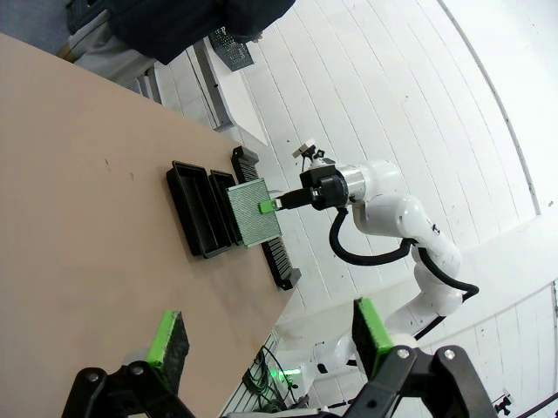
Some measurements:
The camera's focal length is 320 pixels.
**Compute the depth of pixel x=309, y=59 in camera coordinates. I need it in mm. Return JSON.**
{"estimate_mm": 2137}

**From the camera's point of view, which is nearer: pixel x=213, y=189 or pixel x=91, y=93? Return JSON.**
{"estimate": "pixel x=91, y=93"}

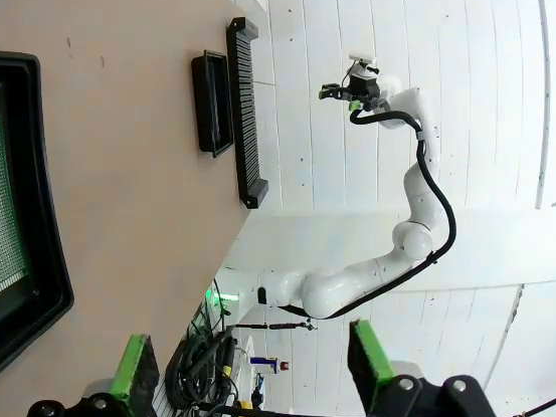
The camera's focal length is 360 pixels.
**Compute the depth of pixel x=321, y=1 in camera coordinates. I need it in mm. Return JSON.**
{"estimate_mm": 1798}

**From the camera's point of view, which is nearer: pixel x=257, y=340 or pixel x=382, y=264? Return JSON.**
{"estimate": "pixel x=382, y=264"}

